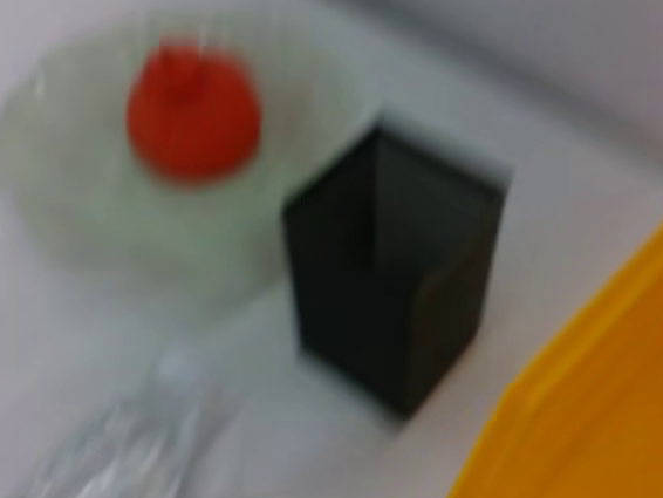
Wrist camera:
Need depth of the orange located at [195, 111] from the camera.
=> Around 0.436m.
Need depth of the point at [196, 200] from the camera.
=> Around 0.459m.
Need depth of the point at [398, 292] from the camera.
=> Around 0.287m.
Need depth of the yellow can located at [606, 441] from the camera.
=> Around 0.341m.
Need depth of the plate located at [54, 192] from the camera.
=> Around 0.441m.
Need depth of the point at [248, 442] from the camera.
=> Around 0.356m.
